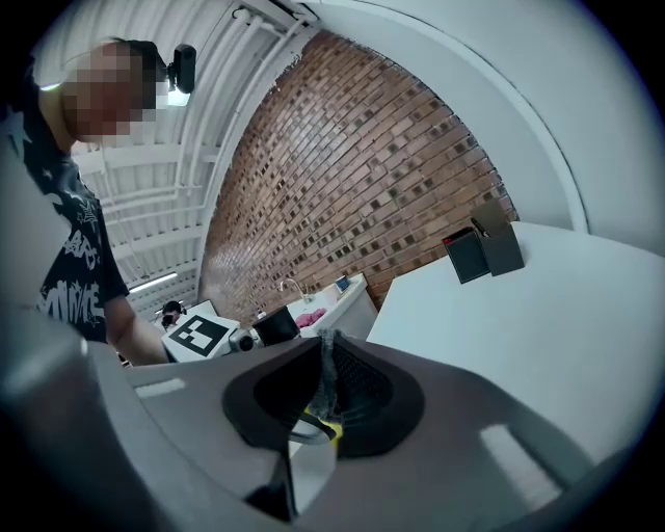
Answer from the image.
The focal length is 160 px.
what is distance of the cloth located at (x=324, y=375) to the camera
The cloth located at (x=324, y=375) has a depth from the camera of 9.8 cm.
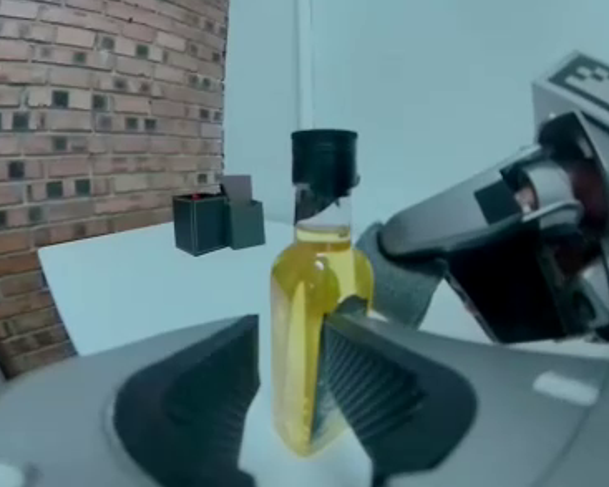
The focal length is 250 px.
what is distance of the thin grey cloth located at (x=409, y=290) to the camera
The thin grey cloth located at (x=409, y=290) has a depth from the camera of 13.7 cm.
